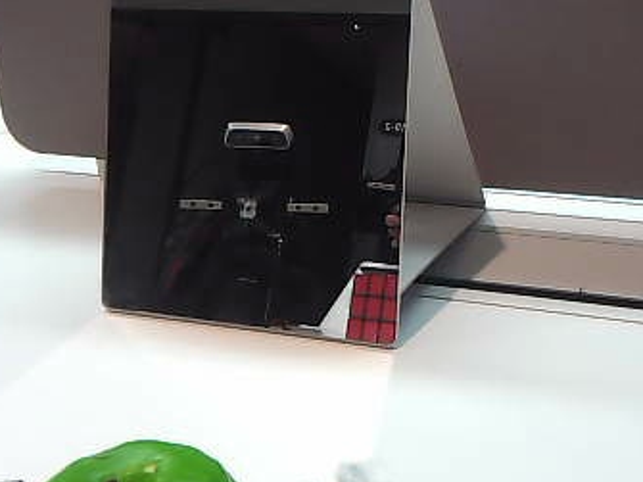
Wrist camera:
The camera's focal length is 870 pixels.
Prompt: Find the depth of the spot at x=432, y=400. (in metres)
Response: 0.454 metres.

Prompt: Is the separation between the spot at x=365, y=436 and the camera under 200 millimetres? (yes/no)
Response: No.

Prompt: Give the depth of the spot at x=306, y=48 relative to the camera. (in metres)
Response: 0.504 metres.

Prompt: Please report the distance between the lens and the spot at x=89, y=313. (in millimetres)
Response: 578 millimetres.

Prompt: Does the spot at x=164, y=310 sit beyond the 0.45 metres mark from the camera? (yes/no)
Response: Yes.

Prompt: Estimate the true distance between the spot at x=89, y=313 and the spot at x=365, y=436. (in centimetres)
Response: 22.7 centimetres.

